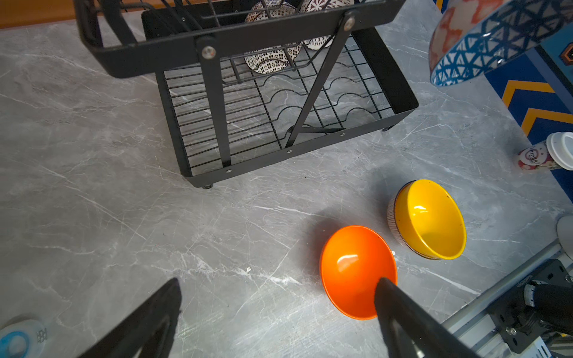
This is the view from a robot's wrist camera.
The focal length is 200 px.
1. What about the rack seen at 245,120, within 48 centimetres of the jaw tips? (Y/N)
Y.
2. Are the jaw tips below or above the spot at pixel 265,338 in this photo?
The jaw tips appear above the spot at pixel 265,338 in the photo.
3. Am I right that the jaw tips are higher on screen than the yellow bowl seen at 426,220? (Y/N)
N.
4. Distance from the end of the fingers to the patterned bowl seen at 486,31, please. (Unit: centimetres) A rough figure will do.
Estimated at 30 centimetres.
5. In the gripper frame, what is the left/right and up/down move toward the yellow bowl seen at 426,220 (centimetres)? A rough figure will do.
You'd move 25 centimetres to the right and 13 centimetres down.
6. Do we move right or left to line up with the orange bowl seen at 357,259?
For the orange bowl seen at 357,259, it's right.
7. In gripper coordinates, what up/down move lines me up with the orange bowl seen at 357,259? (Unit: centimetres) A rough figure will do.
It's 16 centimetres down.
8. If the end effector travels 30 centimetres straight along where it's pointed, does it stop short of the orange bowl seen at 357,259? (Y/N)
N.
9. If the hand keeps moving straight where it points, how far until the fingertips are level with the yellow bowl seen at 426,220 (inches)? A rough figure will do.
8 inches from the fingertips.
